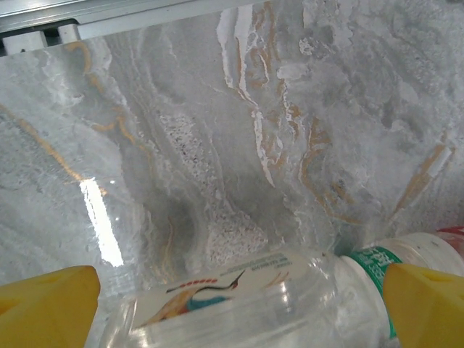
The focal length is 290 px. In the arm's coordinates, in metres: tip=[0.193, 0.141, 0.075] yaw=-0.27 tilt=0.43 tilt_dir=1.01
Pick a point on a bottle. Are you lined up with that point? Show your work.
Bottle: pixel (301, 297)
Where the gripper would land: (224, 234)
Gap right in the picture ≈ 0.044 m
Gap up in the picture ≈ -0.038 m
Picture right, in the arm's axes = (cos(yaw), sin(yaw)) = (cos(-0.27), sin(-0.27)) = (0.964, -0.267)
Picture up, in the arm's axes = (-sin(yaw), cos(yaw)) = (0.267, 0.964)
Move = gap right × picture right + gap up × picture up = 0.044 × (0.964, -0.267) + (-0.038) × (0.267, 0.964) = (0.032, -0.048) m
Target = tip + move = (0.193, 0.141) + (0.032, -0.048) = (0.225, 0.093) m
Distance to move = √(0.032² + (-0.048)²) = 0.058 m
Lined up (within 0.02 m)? 0.058 ≥ 0.02, so no
